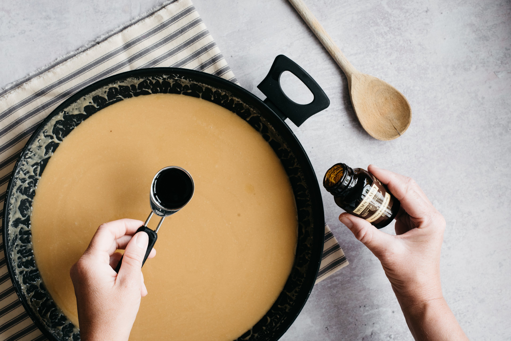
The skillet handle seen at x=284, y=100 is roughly 5.8 cm across.
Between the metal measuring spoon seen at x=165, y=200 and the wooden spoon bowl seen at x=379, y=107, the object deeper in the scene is the wooden spoon bowl.
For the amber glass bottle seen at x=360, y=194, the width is 3.7 cm.
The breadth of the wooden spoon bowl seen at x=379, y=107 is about 5.3 cm.
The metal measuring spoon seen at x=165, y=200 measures 3.2 cm across.
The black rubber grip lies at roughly 30.2 cm from the camera.
